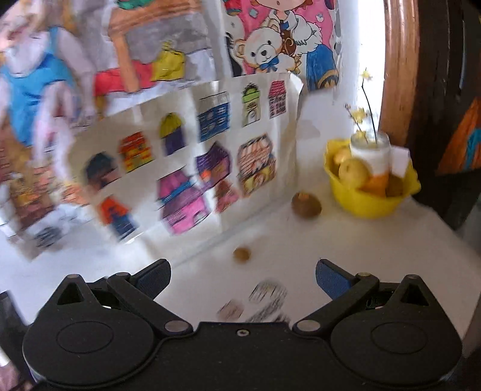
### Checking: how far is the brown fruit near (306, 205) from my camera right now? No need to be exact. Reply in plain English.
About 432 millimeters.

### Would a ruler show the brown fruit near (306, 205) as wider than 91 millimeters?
No

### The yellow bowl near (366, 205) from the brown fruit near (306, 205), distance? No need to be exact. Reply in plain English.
It comes to 120 millimeters.

